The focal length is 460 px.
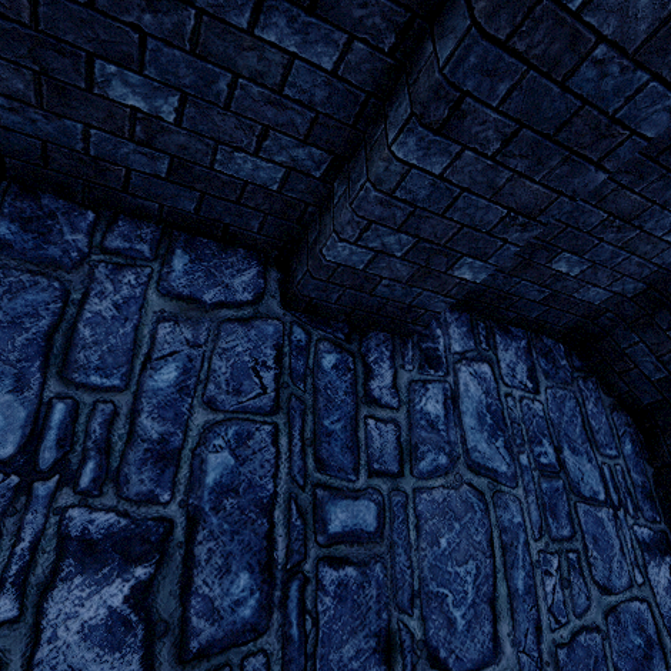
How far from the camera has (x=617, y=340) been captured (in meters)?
3.84

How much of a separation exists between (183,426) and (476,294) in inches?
91.5

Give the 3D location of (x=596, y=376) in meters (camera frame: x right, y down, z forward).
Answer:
(2.48, 0.39, 4.13)

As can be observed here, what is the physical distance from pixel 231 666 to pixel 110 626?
53 centimetres

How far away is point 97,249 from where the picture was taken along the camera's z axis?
264 cm

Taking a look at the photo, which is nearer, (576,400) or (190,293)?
(190,293)

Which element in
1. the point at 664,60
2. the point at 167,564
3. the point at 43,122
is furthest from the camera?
the point at 43,122

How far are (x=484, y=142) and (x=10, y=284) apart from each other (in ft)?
7.60

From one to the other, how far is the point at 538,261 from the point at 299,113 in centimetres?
195

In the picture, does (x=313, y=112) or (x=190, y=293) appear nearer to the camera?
(x=313, y=112)

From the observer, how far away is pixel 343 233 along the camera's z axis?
2.38 meters

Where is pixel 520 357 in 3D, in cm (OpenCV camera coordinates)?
(159, 19, 379)

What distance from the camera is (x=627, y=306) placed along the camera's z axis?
11.8 ft

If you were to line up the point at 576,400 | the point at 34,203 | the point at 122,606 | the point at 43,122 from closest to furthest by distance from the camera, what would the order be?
the point at 122,606 → the point at 43,122 → the point at 34,203 → the point at 576,400

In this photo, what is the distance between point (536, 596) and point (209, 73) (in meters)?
3.41

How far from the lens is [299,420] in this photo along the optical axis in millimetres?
2662

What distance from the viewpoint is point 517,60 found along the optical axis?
5.22 ft

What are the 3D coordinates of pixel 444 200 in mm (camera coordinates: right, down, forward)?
(532, -646, 2164)

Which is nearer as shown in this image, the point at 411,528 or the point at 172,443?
the point at 172,443

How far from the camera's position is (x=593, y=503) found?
3363mm

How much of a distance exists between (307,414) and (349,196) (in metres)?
1.25

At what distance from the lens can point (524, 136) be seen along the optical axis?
6.07 ft

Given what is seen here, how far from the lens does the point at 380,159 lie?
204 centimetres
